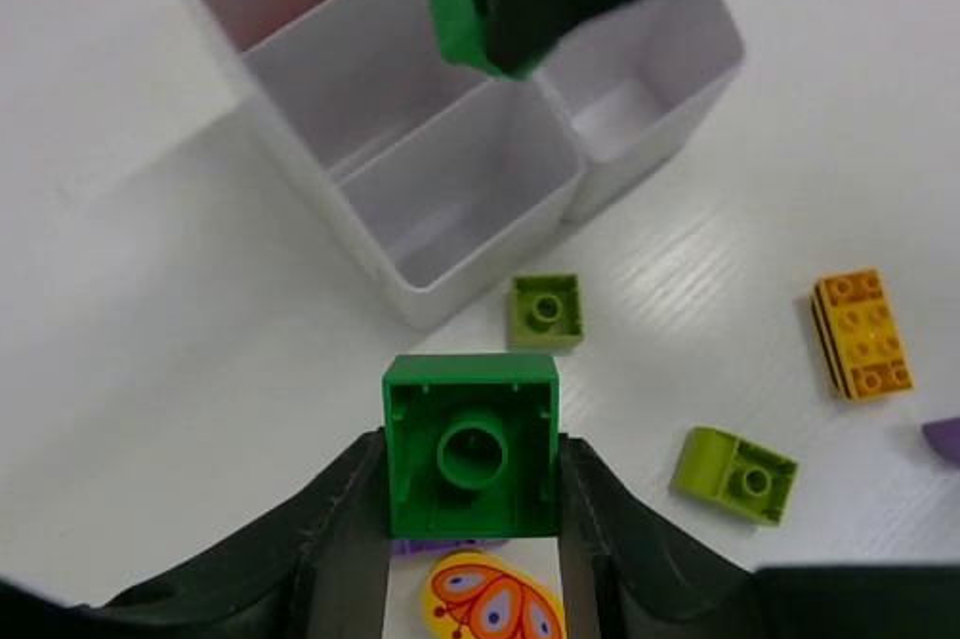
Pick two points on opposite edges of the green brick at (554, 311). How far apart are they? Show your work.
Real size ≈ 3.4 cm
Endpoints: (510, 311), (581, 311)
Size in pixels = 581 − 510 = 71 px
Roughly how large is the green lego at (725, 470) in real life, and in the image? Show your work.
Real size ≈ 5.2 cm
Endpoints: (681, 453), (787, 495)
Size in pixels = √((787 − 681)² + (495 − 453)²) = 114 px
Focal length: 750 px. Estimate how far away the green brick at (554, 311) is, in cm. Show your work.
Distance from the camera = focal length × real size ÷ size in pixels = 750 × 3.4 ÷ 71 = 35.9 cm
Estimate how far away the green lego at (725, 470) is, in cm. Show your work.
Distance from the camera = focal length × real size ÷ size in pixels = 750 × 5.2 ÷ 114 = 34.2 cm
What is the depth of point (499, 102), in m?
0.310
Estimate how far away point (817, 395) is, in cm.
37.6
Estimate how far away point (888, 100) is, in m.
0.417
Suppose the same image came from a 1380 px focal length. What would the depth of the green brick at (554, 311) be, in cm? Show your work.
Distance from the camera = focal length × real size ÷ size in pixels = 1380 × 3.4 ÷ 71 = 66.1 cm
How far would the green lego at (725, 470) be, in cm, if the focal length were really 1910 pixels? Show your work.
Distance from the camera = focal length × real size ÷ size in pixels = 1910 × 5.2 ÷ 114 = 87.1 cm
